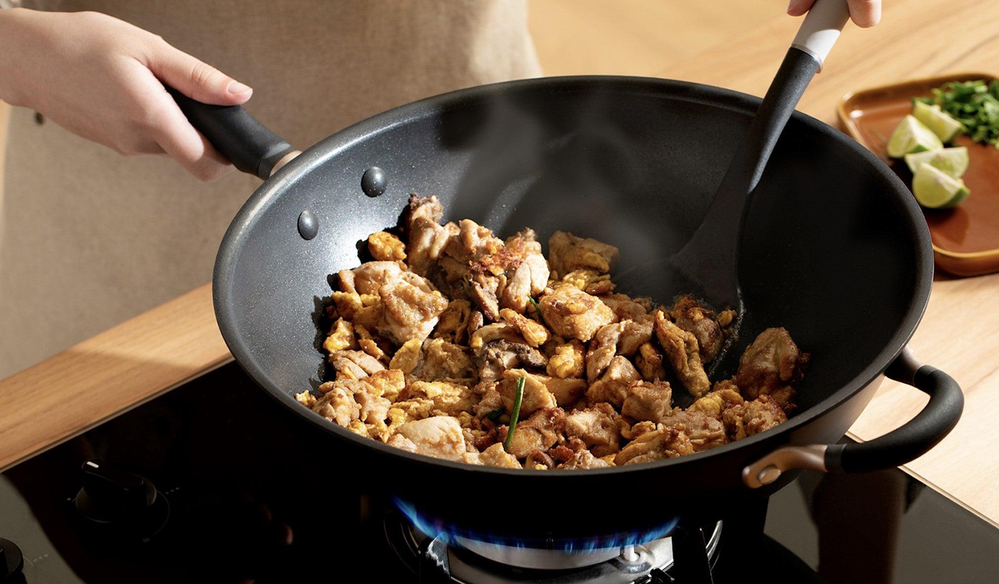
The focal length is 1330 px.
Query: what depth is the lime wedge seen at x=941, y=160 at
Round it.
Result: The lime wedge seen at x=941, y=160 sits about 76 centimetres away.
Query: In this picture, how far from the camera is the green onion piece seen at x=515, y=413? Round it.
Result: The green onion piece seen at x=515, y=413 sits about 60 centimetres away.
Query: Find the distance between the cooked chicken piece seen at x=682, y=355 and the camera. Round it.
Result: Around 64 centimetres.
